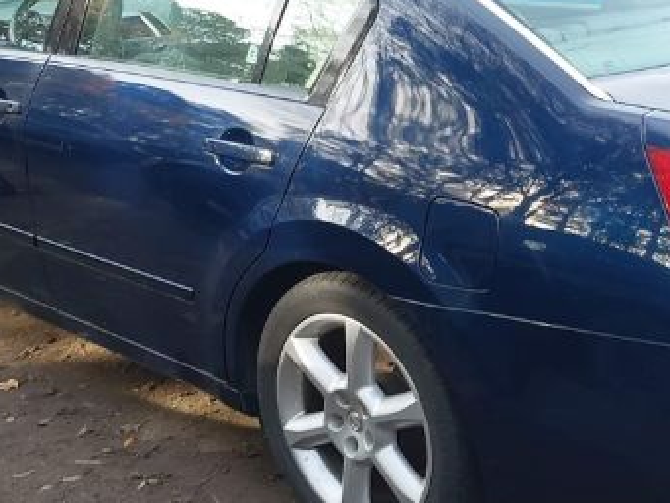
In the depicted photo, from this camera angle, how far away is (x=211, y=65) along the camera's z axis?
356 cm

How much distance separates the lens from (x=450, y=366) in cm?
294

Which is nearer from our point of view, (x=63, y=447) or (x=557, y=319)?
(x=557, y=319)

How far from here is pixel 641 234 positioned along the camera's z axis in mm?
2589

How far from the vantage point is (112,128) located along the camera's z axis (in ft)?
12.2

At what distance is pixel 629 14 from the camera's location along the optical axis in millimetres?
3324

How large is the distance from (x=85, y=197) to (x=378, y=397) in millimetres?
1155

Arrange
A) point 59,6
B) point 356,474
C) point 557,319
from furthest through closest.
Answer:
point 59,6 → point 356,474 → point 557,319

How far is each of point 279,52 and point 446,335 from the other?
911mm

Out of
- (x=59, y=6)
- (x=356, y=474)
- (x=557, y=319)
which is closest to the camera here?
(x=557, y=319)

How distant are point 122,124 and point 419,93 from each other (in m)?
1.02

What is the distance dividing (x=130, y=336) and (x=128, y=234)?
1.12ft

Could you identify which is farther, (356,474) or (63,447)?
(63,447)

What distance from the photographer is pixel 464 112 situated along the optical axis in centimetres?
292

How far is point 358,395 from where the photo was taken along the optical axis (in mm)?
3226

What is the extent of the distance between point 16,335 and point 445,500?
242 centimetres

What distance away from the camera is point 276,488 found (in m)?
3.78

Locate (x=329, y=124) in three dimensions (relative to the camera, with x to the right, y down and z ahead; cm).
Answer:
(-1, -30, 317)

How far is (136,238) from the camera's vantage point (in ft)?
12.2

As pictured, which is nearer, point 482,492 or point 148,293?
point 482,492

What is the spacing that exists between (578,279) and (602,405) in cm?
26

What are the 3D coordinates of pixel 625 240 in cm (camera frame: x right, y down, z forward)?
(57, -2, 260)

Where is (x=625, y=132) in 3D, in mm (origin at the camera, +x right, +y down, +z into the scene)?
(580, -237, 2666)
